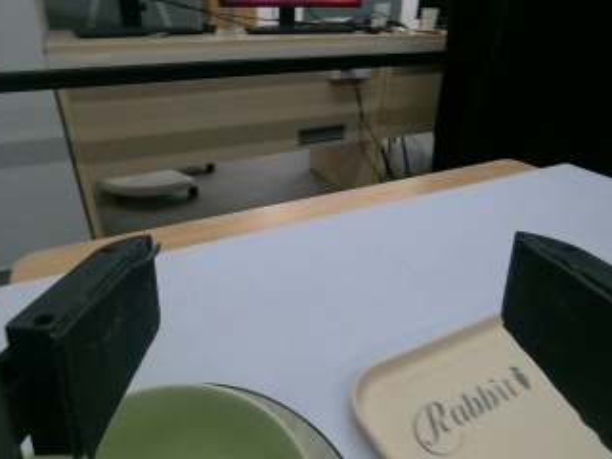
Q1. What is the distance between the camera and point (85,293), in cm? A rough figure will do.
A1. It's 7 centimetres away.

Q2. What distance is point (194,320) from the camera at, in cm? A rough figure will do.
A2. It's roughly 33 centimetres from the lens.

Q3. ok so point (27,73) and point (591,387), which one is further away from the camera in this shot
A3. I think point (27,73).

